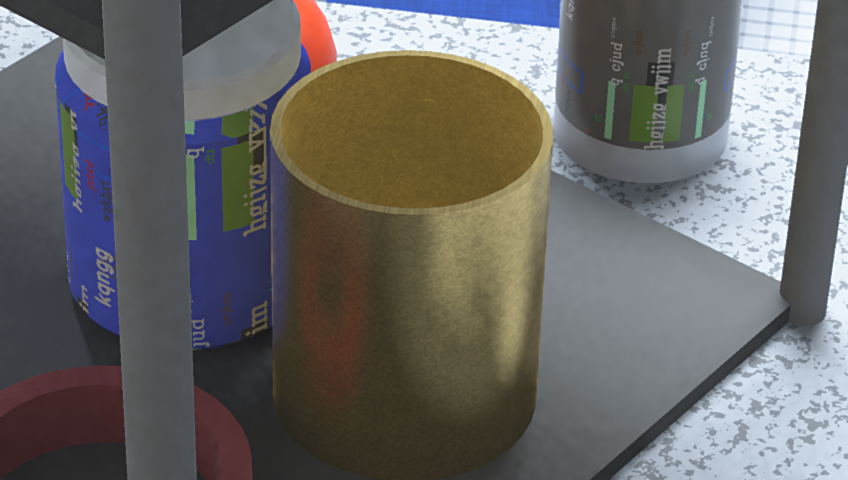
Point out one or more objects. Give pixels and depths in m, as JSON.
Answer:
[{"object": "mug", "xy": [408, 289], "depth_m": 0.834}]

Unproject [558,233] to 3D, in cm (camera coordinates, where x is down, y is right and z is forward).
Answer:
(-0.2, 4.7, 98.4)

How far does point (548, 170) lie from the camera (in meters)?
0.846

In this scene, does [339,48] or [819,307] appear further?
[339,48]

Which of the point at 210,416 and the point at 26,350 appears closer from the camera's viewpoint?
the point at 210,416

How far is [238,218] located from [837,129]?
19.5 cm

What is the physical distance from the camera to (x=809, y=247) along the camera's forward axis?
36.95 inches

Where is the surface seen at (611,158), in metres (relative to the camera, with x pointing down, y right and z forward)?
(-0.029, 0.068, 1.018)

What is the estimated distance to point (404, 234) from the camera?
821 millimetres

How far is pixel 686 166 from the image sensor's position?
3.351ft

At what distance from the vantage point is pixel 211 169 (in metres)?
0.878

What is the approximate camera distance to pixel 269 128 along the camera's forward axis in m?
0.881

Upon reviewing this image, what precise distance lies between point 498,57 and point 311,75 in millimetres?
222

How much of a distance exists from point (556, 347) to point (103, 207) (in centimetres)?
15.8

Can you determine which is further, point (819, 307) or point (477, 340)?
point (819, 307)

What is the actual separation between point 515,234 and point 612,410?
0.097 m

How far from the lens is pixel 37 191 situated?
996 mm

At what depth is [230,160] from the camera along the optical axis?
87.9cm
